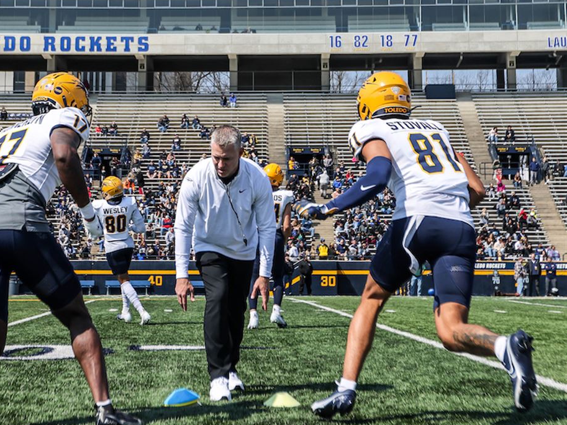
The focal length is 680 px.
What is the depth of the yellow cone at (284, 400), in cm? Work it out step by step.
Opposite edges: (264, 403), (300, 403)
Real span ≈ 21.8 cm
Apparent span = 300 − 264 = 36 px
Depth = focal length × real span / apparent span = 680 × 21.8 / 36 = 411.8 cm
